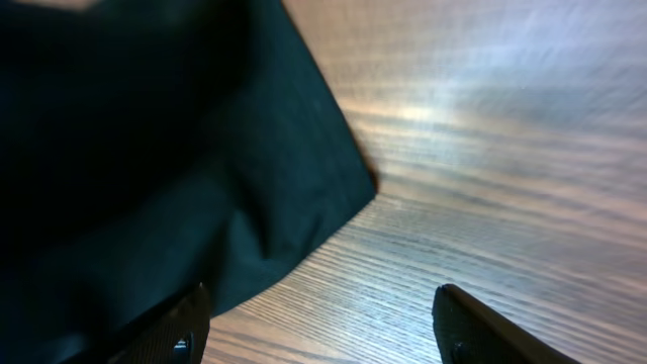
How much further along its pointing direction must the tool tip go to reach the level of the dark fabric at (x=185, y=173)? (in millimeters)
130 mm
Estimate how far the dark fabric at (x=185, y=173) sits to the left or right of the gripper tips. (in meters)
left 0.092 m
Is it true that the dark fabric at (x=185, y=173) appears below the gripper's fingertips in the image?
no
